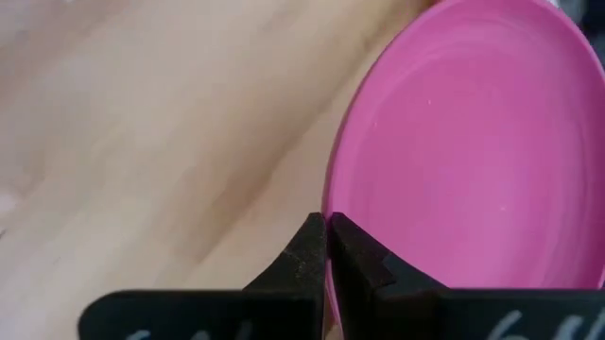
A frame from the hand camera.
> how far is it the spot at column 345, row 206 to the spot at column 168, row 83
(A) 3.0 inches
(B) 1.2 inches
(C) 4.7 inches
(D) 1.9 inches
(C) 4.7 inches
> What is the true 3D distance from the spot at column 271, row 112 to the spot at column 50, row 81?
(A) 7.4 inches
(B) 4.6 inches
(B) 4.6 inches
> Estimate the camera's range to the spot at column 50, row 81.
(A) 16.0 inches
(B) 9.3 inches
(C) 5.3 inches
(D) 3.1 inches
(C) 5.3 inches
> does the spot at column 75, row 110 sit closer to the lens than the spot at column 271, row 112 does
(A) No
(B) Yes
(B) Yes
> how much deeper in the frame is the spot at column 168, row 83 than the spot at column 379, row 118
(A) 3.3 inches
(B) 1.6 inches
(B) 1.6 inches
